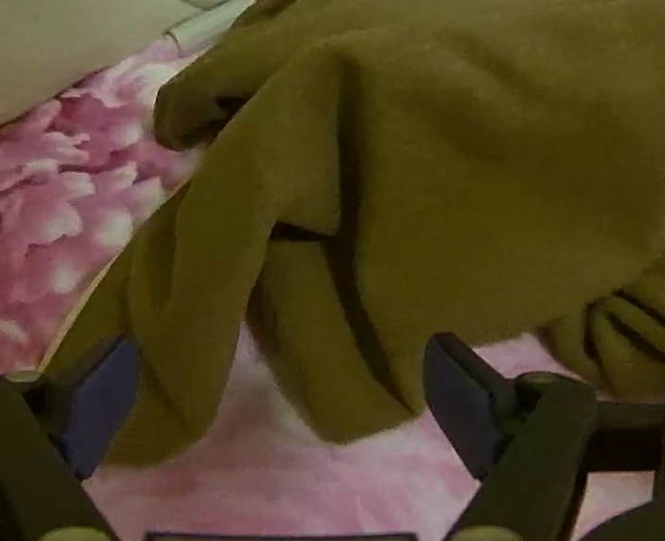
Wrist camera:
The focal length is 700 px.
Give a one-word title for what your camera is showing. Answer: Fabric
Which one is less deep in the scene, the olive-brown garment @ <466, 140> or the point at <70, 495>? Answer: the point at <70, 495>
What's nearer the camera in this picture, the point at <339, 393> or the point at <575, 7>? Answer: the point at <575, 7>
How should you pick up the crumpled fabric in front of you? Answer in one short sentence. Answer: Pinch a raised fold gently between the fingers and lift slowly so it doesn't snag or drag the floral cloth beneath.
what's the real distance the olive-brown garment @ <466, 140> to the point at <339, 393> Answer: roughly 10.2 centimeters
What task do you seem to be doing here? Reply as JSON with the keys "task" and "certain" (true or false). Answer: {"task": "picking up or folding a piece of cloth", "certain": false}
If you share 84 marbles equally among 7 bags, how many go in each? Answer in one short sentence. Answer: Each bag gets 12 marbles.
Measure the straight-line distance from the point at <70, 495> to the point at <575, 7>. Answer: roughly 22.0 centimeters
